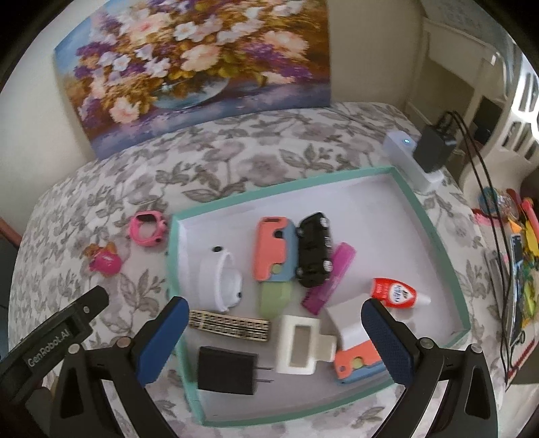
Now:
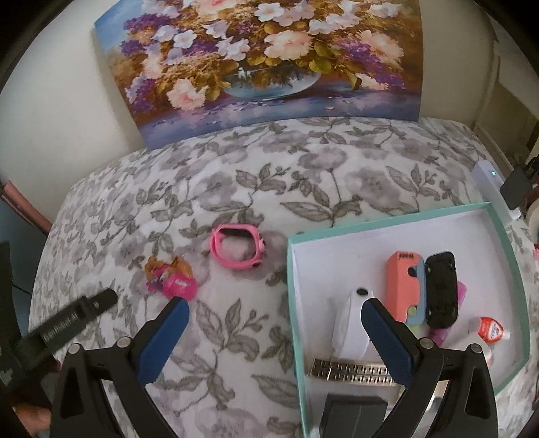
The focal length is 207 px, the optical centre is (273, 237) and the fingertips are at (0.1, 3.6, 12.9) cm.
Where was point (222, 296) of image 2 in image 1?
[137, 268]
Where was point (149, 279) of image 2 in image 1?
[90, 261]
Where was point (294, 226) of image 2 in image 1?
[188, 208]
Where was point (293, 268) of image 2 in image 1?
[178, 239]
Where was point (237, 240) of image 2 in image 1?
[149, 224]
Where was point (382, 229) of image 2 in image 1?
[256, 201]
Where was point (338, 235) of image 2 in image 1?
[214, 210]
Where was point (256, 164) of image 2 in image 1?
[172, 164]
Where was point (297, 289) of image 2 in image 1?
[181, 256]
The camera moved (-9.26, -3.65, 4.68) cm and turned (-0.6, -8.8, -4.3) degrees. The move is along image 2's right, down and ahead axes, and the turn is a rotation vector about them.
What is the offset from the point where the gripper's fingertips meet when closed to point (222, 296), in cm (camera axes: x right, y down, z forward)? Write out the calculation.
Match in image 1: (137, 268)
Lens distortion: too large to triangulate
Estimated depth ≈ 20.8 cm
Right of the camera ≈ -5.3 cm
Down from the camera ≈ 6.2 cm
Offset = (right, down, depth) - fingertips = (-5.3, 6.2, 20.8) - (0.1, 3.6, 12.9) = (-5.4, 2.6, 7.9) cm
Would closing now pinch that exact spot? no
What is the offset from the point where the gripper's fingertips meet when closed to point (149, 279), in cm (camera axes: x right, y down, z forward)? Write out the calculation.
Match in image 1: (90, 261)
Lens distortion: too large to triangulate
Estimated depth ≈ 21.0 cm
Right of the camera ≈ -14.7 cm
Down from the camera ≈ 5.0 cm
Offset = (right, down, depth) - fingertips = (-14.7, 5.0, 21.0) - (0.1, 3.6, 12.9) = (-14.8, 1.4, 8.1) cm
Would closing now pinch that exact spot? no
